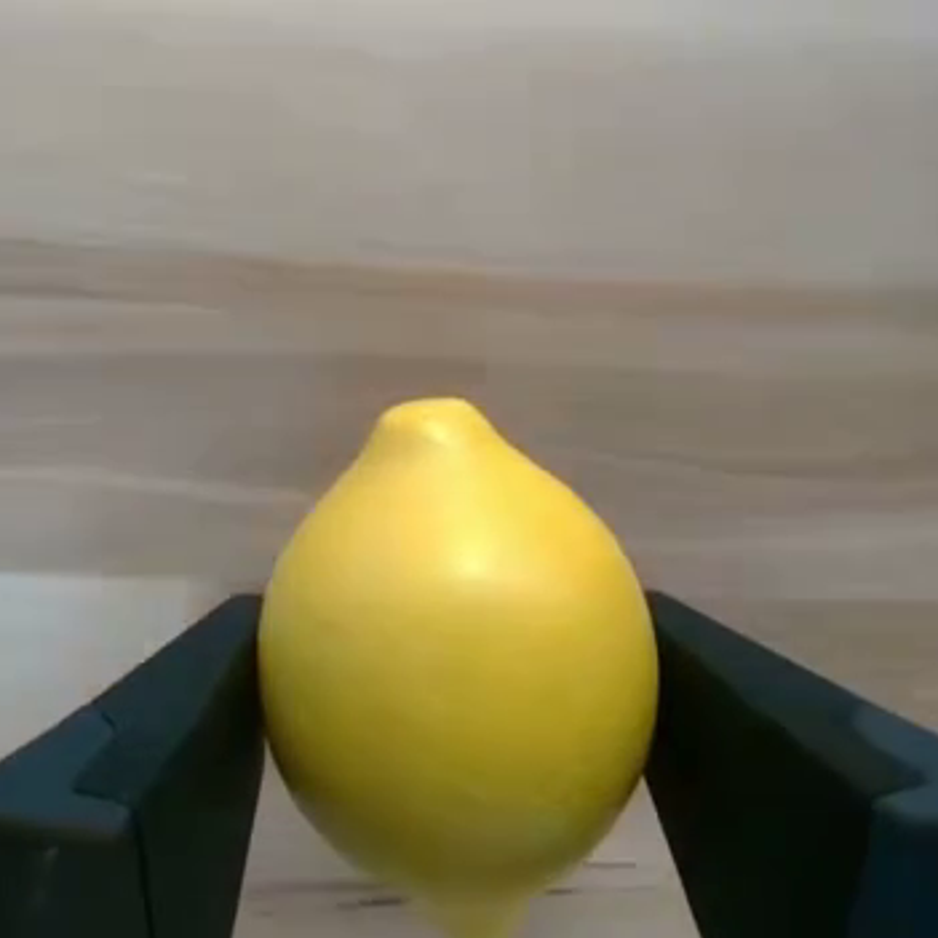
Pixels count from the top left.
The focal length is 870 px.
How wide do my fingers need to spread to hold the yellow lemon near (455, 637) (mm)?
I'd put it at 43 millimeters.

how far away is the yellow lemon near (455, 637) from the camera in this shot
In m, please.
Somewhere near 0.080 meters.

